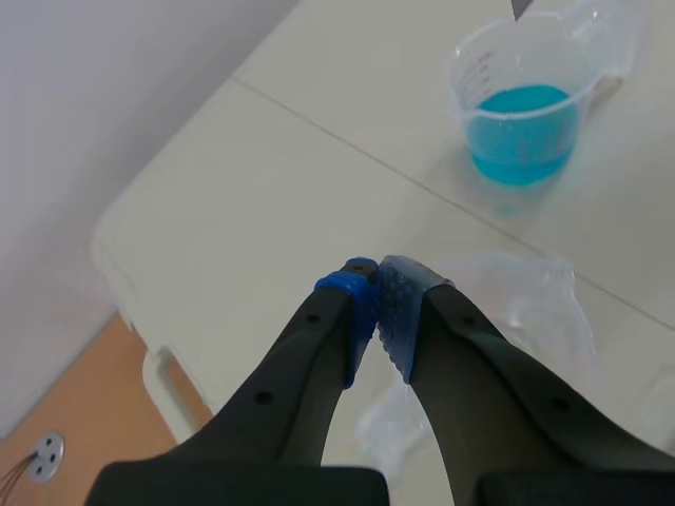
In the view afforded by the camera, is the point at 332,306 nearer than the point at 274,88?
Yes

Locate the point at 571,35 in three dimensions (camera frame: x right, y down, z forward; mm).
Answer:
(154, -151, 274)

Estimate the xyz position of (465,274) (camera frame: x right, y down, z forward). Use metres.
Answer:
(0.091, 0.010, 0.302)

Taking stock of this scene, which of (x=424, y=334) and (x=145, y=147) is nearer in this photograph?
(x=424, y=334)

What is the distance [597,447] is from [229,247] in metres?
0.374

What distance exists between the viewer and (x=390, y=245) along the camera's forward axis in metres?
0.335

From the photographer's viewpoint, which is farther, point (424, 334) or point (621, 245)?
point (621, 245)

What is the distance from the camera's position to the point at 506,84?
0.321 m

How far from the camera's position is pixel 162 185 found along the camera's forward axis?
1.577 feet

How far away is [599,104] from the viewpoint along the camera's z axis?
318 mm

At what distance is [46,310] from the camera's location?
66.1cm

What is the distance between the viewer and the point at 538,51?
0.293 m

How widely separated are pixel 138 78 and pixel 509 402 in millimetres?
662

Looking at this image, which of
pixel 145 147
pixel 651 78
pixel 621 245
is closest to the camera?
pixel 621 245

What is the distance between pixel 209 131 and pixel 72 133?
22.4 centimetres

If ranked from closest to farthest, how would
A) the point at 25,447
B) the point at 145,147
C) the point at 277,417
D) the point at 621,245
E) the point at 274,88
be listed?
the point at 277,417, the point at 621,245, the point at 274,88, the point at 145,147, the point at 25,447

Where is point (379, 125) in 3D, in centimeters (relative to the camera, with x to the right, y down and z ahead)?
(3.6, -12.8, 39.2)

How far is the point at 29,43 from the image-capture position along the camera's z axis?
1.587ft

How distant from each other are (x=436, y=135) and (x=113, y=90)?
0.464 m

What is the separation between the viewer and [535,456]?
6.3 cm

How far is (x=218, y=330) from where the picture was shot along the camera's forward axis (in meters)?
0.364

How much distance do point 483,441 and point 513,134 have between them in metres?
0.232

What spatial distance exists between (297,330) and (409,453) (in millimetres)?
220
